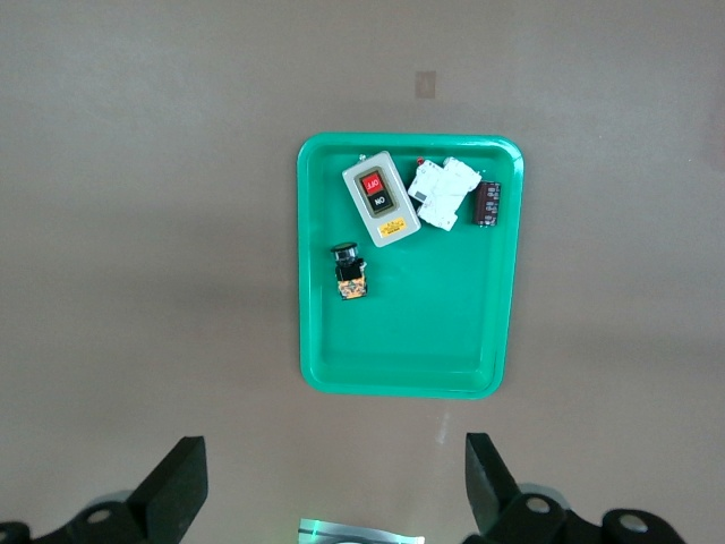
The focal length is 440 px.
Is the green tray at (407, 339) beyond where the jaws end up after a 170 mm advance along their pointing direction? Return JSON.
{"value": true}
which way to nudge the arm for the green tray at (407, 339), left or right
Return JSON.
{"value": "right"}
